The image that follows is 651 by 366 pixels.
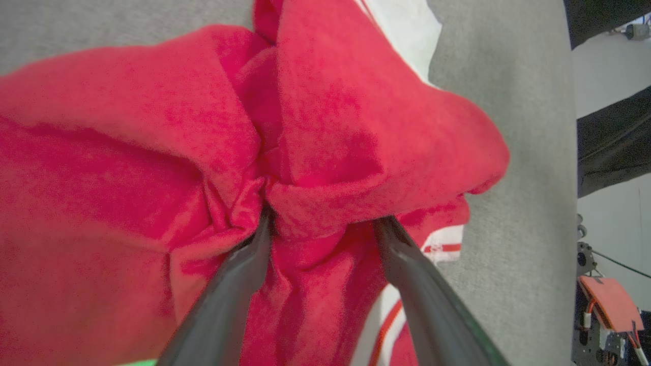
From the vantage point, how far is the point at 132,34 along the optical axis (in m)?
0.121

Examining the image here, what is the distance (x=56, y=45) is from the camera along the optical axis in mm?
115

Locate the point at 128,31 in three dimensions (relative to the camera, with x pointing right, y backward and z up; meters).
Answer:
(-0.097, -0.121, 0.072)

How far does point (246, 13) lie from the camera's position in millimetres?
132

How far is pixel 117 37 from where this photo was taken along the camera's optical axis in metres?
0.120

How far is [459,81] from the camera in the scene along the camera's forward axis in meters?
0.158

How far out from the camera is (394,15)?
145 mm

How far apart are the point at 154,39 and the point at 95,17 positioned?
0.112 feet

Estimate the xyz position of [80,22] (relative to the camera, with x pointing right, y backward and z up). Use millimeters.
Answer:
(-123, -119, 78)

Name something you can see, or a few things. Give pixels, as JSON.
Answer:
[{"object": "garment", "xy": [126, 152]}]

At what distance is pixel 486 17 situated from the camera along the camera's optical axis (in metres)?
0.174

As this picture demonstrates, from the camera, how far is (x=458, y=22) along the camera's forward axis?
165 millimetres
